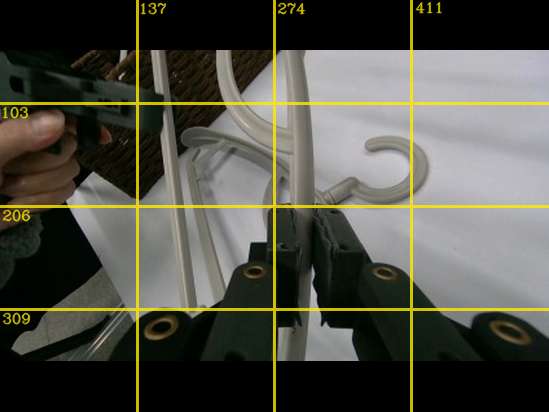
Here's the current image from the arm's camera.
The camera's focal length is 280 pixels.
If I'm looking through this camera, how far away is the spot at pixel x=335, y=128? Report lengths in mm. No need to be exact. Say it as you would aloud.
Two hundred seventy-seven millimetres
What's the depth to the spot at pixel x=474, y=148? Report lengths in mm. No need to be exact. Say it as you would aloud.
Two hundred two millimetres
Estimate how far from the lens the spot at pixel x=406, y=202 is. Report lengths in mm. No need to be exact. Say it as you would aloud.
Two hundred five millimetres
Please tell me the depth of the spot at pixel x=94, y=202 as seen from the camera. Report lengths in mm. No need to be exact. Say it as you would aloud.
Four hundred twenty-five millimetres
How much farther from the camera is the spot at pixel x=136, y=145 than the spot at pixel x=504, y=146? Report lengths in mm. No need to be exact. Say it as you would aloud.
One hundred forty-eight millimetres
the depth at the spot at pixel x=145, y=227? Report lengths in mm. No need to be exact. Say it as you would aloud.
Three hundred thirty-six millimetres
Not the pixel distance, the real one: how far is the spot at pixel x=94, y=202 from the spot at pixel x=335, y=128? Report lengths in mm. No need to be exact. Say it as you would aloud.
Three hundred seventy-one millimetres
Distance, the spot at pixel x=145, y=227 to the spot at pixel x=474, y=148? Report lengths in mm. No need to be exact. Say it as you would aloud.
Three hundred thirty-four millimetres
